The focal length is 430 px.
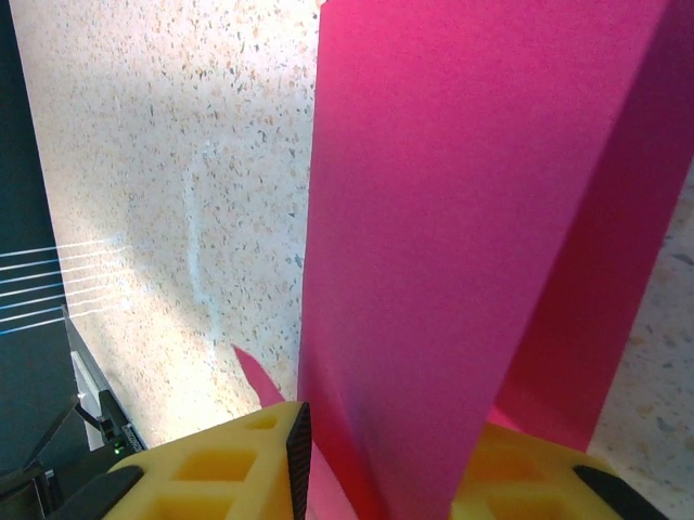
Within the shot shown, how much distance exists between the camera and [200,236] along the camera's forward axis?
20.5 centimetres

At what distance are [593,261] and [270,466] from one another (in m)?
0.06

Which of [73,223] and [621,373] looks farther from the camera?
[73,223]

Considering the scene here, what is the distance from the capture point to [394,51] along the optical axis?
0.261 feet

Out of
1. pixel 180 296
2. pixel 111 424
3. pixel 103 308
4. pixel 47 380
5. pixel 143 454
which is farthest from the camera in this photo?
pixel 47 380

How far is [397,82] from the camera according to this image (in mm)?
80

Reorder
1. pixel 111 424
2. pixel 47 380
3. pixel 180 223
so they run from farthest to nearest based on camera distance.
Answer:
1. pixel 47 380
2. pixel 111 424
3. pixel 180 223

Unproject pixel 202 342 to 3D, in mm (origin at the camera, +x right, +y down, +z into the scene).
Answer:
(-80, 43, 231)

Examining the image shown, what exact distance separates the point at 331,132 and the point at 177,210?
0.14m

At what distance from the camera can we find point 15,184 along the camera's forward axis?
0.54 meters

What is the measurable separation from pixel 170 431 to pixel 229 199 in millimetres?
225

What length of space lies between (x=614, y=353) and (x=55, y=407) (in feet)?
2.60

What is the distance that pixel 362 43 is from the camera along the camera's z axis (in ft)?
0.29

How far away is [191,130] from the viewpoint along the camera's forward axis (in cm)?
18.9

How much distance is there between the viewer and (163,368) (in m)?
0.30

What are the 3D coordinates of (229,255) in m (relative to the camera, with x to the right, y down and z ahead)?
(-0.052, -0.004, 0.186)

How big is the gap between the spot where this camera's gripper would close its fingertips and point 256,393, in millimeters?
113

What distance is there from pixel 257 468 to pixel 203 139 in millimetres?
155

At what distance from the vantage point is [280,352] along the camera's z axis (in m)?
0.17

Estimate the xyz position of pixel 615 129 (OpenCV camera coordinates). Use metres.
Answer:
(0.038, -0.019, 0.060)

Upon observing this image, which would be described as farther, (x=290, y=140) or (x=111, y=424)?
(x=111, y=424)

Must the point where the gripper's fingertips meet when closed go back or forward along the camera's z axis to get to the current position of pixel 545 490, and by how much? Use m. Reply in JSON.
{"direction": "back", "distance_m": 0.037}

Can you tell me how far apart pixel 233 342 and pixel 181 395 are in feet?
0.35

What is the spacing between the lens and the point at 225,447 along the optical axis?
2.74 inches

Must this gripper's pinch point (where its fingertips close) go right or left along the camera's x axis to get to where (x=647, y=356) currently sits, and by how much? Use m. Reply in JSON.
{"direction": "right", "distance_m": 0.051}

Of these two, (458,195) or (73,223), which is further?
(73,223)

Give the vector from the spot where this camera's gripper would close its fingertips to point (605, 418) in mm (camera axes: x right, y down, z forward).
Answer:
(48, -5, -11)
